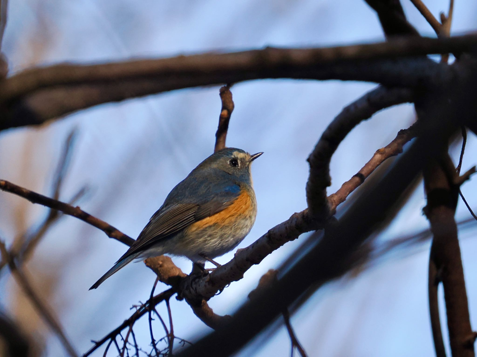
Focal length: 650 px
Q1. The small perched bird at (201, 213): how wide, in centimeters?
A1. 4.9 cm

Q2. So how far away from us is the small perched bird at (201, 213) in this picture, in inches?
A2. 15.0 in

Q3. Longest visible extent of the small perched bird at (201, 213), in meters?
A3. 0.128 m

